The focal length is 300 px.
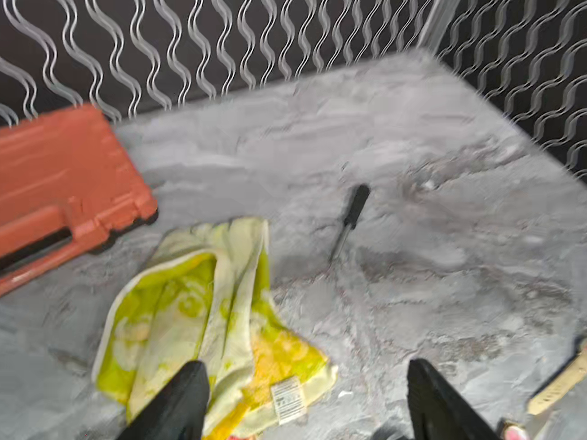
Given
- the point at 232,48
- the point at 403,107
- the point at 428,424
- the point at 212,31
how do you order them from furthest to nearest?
the point at 403,107, the point at 232,48, the point at 212,31, the point at 428,424

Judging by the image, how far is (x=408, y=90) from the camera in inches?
24.86

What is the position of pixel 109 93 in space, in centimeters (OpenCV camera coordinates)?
(-28.9, -18.9, 48.7)

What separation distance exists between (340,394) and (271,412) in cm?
7.6

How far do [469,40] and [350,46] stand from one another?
305mm

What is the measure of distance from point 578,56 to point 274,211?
63.5 cm

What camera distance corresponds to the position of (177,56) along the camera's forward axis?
1.627 ft

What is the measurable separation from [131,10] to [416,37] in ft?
2.154

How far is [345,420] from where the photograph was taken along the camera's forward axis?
320 mm

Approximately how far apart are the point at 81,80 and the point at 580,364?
2.512 ft

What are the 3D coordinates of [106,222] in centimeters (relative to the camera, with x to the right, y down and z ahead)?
(-20.9, 0.2, 35.3)

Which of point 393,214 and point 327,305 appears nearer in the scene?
point 327,305

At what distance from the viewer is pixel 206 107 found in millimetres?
531

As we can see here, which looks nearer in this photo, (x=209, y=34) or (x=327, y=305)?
(x=327, y=305)

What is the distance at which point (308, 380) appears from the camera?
33.1 cm

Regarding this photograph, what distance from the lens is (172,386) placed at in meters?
0.084

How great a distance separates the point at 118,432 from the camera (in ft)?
0.984

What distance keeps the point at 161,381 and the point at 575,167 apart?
2.672ft

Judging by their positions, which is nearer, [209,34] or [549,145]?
[209,34]

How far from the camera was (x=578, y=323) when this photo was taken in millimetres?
399

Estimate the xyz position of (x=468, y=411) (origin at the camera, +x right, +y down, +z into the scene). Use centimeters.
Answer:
(4.1, 4.2, 6.9)

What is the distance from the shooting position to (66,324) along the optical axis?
340 millimetres

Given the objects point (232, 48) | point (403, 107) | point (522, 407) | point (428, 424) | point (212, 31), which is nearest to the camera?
point (428, 424)
